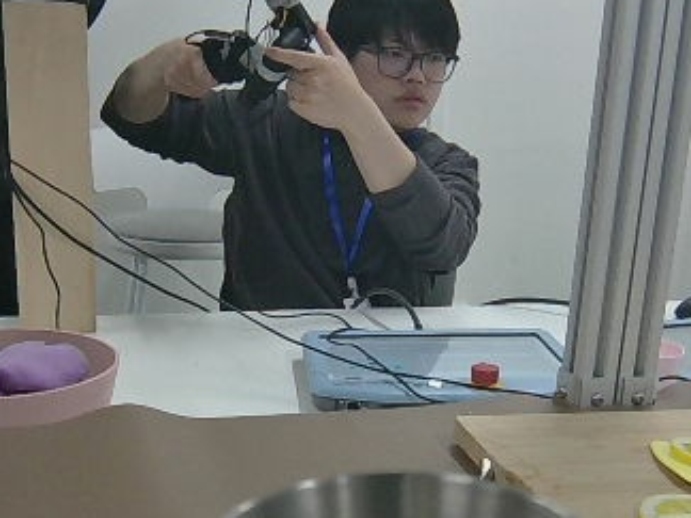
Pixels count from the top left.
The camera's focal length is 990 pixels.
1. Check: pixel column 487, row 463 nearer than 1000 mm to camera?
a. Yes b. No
a
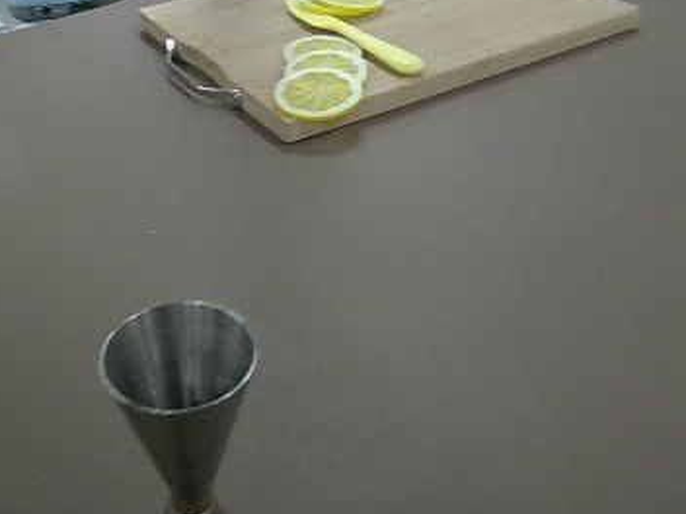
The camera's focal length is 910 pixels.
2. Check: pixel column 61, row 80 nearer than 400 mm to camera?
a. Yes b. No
b
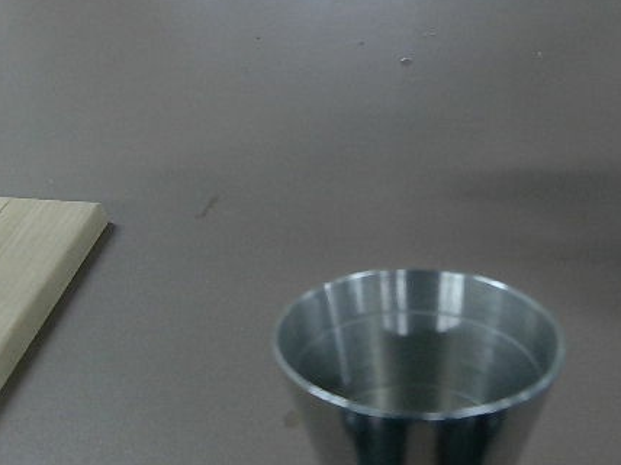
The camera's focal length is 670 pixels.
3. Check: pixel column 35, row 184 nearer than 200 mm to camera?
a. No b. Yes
a
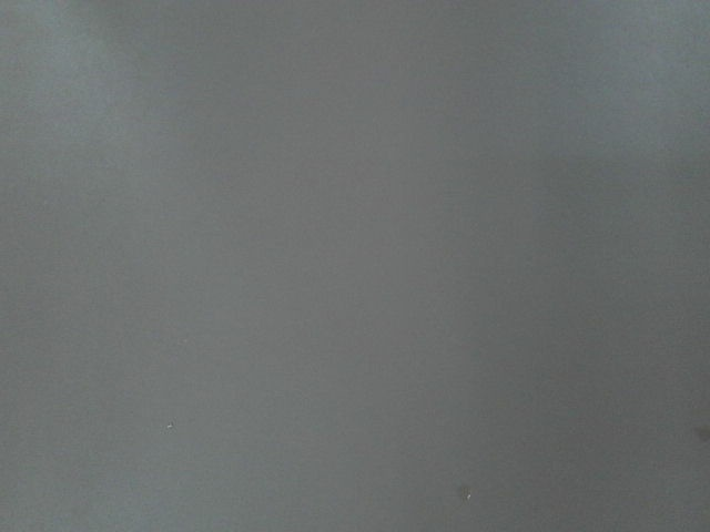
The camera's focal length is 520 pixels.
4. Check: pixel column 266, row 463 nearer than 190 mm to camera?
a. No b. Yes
a
